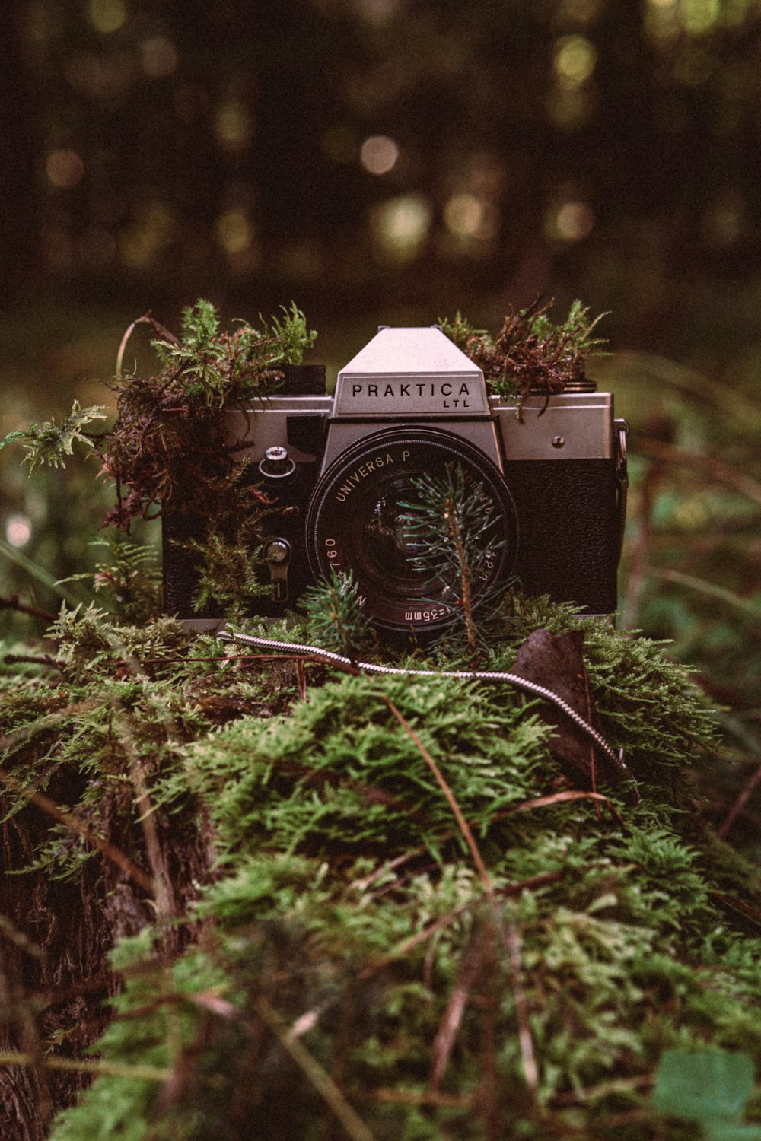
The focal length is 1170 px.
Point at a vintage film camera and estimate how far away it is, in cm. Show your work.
Position in the image: (404, 442)
Endpoints: (164, 520), (623, 476)
Span in pixels = √((623 - 164)² + (520 - 476)²) = 461 px
Physical span ≈ 14.7 cm
Depth = focal length × physical span / span in pixels = 1170 × 14.7 / 461 = 37.3 cm
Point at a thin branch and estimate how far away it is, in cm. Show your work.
Position in the image: (447, 794)
Endpoints: (383, 694), (493, 894)
Span in pixels = √((493 - 383)² + (894 - 694)²) = 228 px
Physical span ≈ 5.5 cm
Depth = focal length × physical span / span in pixels = 1170 × 5.5 / 228 = 28.2 cm
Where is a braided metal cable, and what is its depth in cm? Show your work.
Position in the image: (439, 675)
Endpoints: (224, 630), (621, 750)
Span in pixels = √((621 - 224)² + (750 - 630)²) = 415 px
Physical span ≈ 11.4 cm
Depth = focal length × physical span / span in pixels = 1170 × 11.4 / 415 = 32.1 cm
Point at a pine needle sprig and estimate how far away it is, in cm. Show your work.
Position in the image: (454, 542)
Endpoints: (447, 467), (472, 652)
Span in pixels = √((472 - 447)² + (652 - 467)²) = 187 px
Physical span ≈ 5.6 cm
Depth = focal length × physical span / span in pixels = 1170 × 5.6 / 187 = 35.0 cm
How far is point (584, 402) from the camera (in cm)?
37.7
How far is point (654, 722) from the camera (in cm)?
34.6
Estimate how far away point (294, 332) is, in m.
0.378
